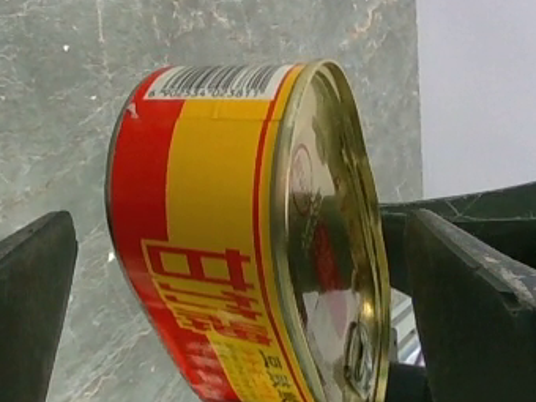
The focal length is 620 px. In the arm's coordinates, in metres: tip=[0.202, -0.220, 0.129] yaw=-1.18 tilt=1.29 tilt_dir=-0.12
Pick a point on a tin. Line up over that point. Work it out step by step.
Tin: pixel (245, 218)
Going straight down, the gripper lands at: (236, 225)
Gap right in the image ≈ -0.024 m
Gap up in the image ≈ 0.002 m
Image right, in the arm's axes = (cos(yaw), sin(yaw)) = (cos(-1.18), sin(-1.18)) = (0.381, -0.925)
Image up, in the arm's axes = (-sin(yaw), cos(yaw)) = (0.925, 0.381)
Move = gap right × image right + gap up × image up = -0.024 × (0.381, -0.925) + 0.002 × (0.925, 0.381) = (-0.007, 0.023) m
Goal = tip + move = (0.202, -0.220) + (-0.007, 0.023) = (0.195, -0.197) m
Distance to move = √((-0.007)² + 0.023²) = 0.024 m
Lined up before moving (within 0.02 m)? 0.024 ≥ 0.02, so no
